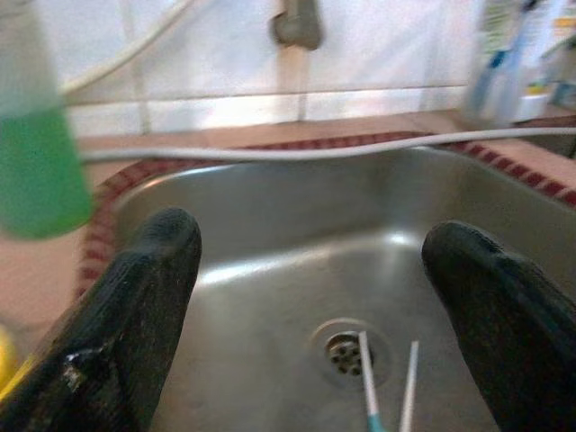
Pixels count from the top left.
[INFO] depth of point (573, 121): 53.9 cm
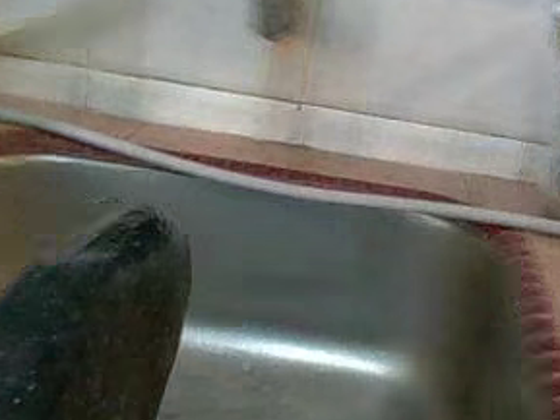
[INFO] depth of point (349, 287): 60.3 cm
